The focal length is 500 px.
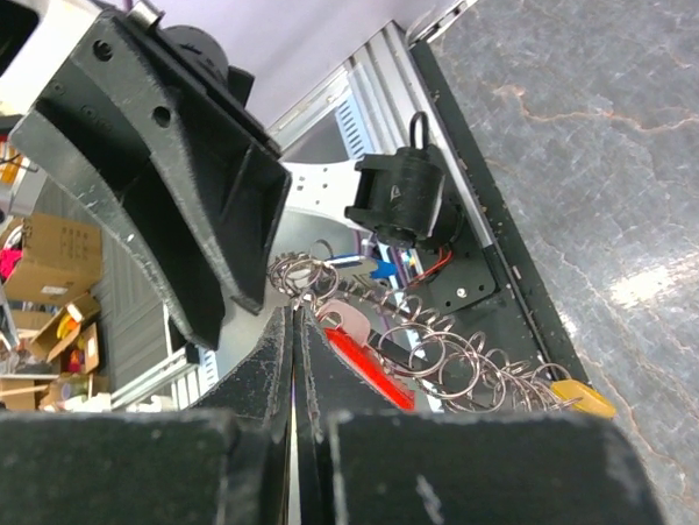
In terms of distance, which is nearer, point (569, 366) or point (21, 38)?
point (21, 38)

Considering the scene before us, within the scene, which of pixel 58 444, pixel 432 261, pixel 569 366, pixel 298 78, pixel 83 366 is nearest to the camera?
pixel 58 444

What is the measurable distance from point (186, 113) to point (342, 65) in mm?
589

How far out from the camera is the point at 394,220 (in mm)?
463

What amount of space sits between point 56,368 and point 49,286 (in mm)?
466

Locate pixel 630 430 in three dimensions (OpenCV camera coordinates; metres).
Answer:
(0.234, 0.140, 0.442)

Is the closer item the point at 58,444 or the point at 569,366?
the point at 58,444

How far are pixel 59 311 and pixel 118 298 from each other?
36.6 cm

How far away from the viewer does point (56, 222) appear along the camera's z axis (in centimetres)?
270.7

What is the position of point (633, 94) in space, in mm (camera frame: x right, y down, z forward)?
(264, -157, 494)

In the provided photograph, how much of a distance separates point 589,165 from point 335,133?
34.7cm

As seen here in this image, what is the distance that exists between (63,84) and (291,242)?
529 mm

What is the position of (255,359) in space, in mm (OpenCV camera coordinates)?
(-20, 20, 103)

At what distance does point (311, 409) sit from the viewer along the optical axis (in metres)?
0.079

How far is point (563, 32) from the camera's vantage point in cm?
54.9

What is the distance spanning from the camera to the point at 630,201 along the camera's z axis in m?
0.477

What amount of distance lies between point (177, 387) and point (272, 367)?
2.659ft

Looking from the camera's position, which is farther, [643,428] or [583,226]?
[583,226]

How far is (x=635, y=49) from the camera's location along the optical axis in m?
0.501

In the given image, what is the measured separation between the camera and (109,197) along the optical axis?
0.626ft

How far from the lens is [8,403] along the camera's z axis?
2.522 metres

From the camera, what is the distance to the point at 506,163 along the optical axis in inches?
21.95

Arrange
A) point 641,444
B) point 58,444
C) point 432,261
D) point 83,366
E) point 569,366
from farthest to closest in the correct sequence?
1. point 83,366
2. point 432,261
3. point 569,366
4. point 641,444
5. point 58,444
